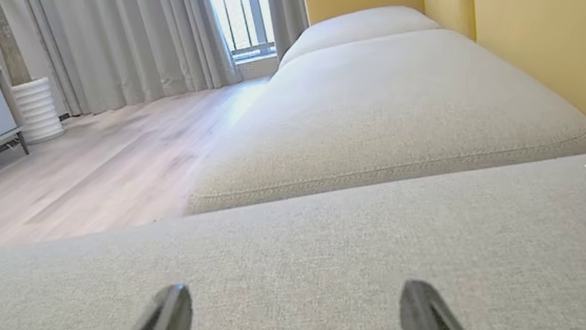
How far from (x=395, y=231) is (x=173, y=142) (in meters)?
2.297

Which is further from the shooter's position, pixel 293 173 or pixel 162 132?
pixel 162 132

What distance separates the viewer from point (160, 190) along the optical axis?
1.886 meters

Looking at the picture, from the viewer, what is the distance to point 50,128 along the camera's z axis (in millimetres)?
3395

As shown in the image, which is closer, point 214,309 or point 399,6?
point 214,309

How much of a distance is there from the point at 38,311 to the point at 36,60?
3.856m

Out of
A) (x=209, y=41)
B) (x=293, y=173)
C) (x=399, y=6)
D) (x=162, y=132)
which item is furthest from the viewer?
(x=209, y=41)

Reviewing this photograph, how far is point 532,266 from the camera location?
0.954 ft

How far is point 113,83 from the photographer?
4.044 meters

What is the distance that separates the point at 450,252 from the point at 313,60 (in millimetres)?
1110

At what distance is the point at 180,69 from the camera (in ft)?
13.055

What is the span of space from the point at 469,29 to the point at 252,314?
154.4cm

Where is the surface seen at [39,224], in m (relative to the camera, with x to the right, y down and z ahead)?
(-0.905, 0.210, 1.824)

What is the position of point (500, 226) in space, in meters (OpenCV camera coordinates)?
(0.138, 0.041, 0.343)

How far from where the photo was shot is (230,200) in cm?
67.5

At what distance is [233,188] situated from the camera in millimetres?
681

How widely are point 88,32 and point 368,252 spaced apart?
13.298 feet

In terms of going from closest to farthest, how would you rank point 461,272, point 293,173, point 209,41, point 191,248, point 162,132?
point 461,272, point 191,248, point 293,173, point 162,132, point 209,41

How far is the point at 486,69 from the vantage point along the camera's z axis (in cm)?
91.5

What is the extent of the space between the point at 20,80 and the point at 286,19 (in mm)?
1782

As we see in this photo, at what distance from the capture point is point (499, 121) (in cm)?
66.4

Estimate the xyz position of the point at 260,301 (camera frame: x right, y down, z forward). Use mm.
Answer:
(-20, 82, 306)
